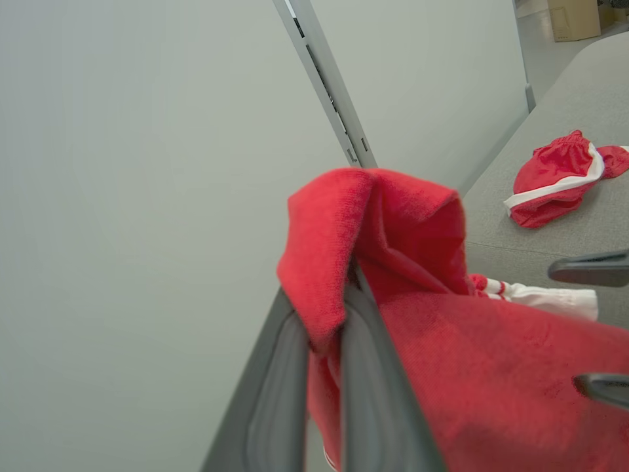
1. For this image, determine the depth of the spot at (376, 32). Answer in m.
Around 0.798 m
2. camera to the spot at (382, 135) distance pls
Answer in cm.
Around 87.1 cm
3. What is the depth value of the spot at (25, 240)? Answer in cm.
Around 43.9 cm
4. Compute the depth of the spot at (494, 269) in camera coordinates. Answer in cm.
Around 55.7 cm
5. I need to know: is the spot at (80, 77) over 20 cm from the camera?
Yes
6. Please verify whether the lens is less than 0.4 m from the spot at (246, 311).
No
